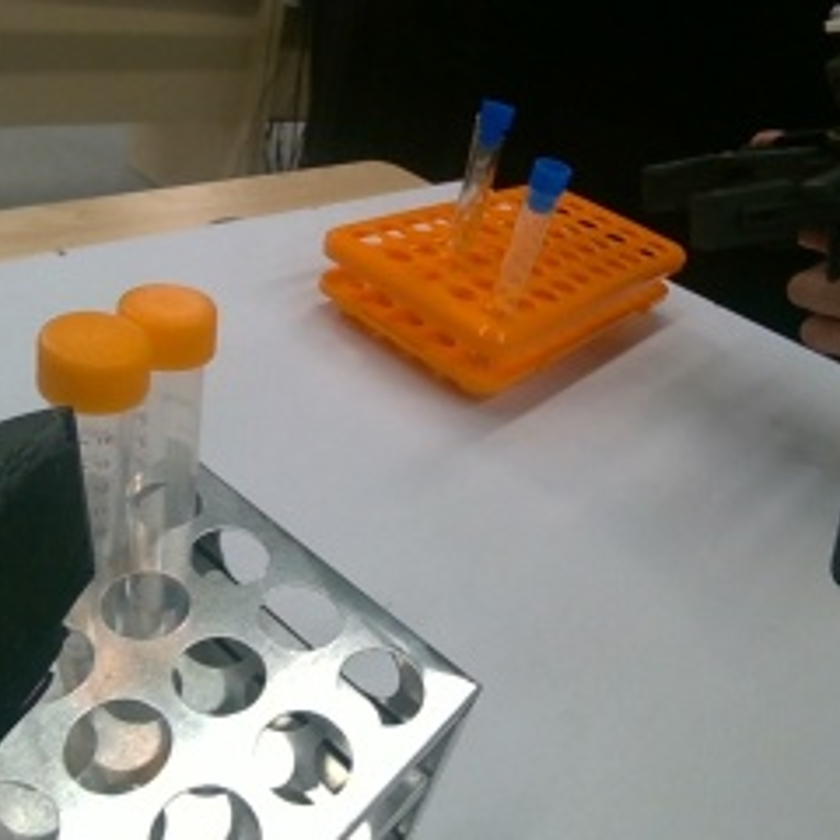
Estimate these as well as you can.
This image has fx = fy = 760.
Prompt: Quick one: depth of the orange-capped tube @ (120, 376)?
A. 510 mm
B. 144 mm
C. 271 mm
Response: B

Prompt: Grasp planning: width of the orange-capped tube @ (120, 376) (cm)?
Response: 1.9 cm

